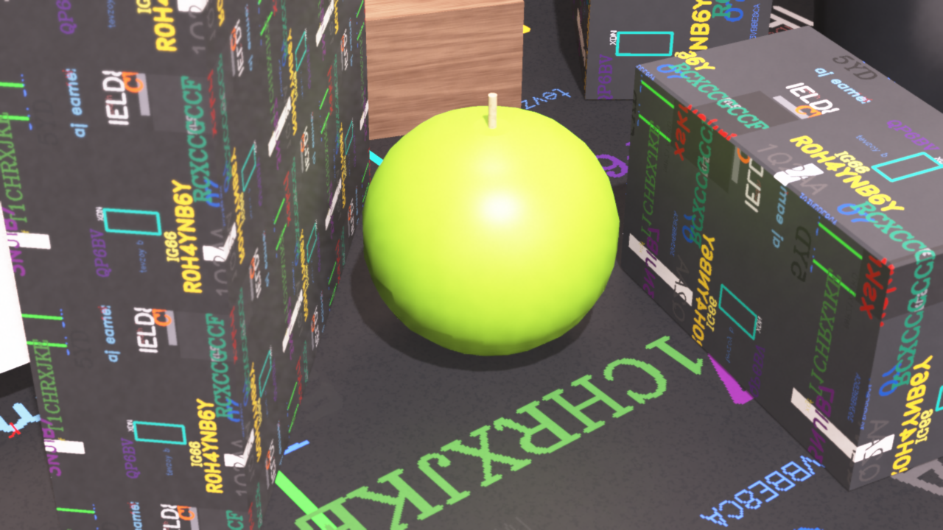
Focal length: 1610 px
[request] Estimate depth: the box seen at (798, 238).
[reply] Looks like 42.8 cm.
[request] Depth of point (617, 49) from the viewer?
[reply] It's roughly 60.7 cm from the lens.
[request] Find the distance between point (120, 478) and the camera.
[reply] Estimated at 40.4 cm.
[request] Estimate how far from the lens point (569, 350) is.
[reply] 48.8 cm from the camera.
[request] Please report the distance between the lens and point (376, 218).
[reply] Close to 45.9 cm.
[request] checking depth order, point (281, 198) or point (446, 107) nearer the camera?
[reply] Point (281, 198) is closer.
